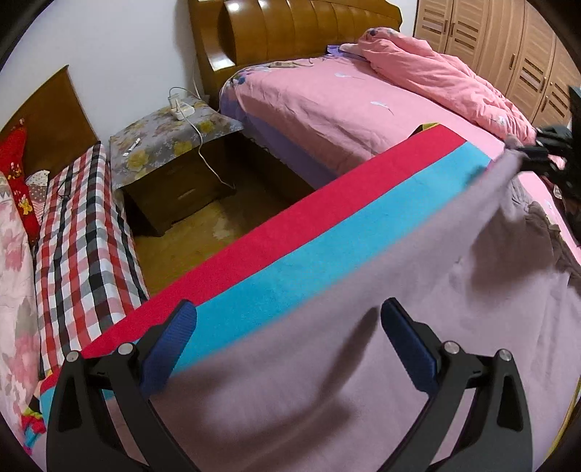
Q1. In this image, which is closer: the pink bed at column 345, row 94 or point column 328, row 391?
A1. point column 328, row 391

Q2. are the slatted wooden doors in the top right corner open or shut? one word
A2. shut

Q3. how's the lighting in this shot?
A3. fairly bright and even, with soft shadows

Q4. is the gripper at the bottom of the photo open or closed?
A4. it's open, with its black fingers spread wide apart.

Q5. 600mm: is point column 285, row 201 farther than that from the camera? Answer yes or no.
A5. yes

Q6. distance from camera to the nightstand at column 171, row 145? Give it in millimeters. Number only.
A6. 685

